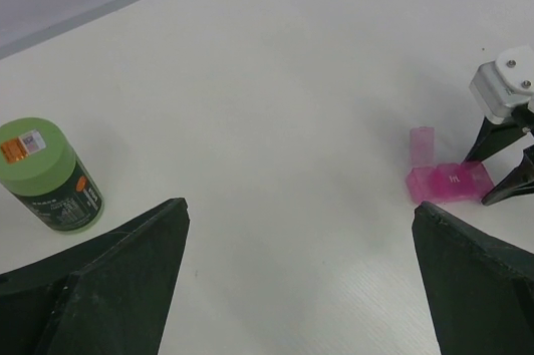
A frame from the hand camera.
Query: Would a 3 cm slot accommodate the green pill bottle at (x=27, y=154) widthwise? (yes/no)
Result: no
